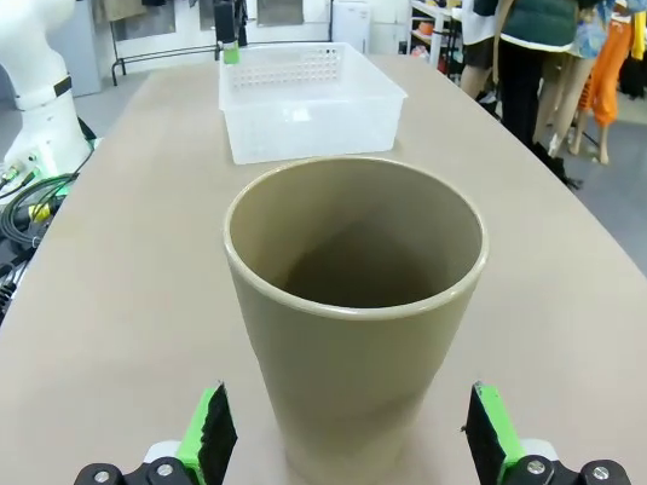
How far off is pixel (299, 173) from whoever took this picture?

17 centimetres, roughly.

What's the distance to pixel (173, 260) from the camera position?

Around 37 centimetres.

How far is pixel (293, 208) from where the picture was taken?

Somewhere near 18 centimetres.

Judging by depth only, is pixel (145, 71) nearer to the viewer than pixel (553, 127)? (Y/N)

N.

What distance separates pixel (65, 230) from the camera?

It's roughly 40 centimetres from the lens.

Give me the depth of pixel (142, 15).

The camera is 328 centimetres from pixel (142, 15).

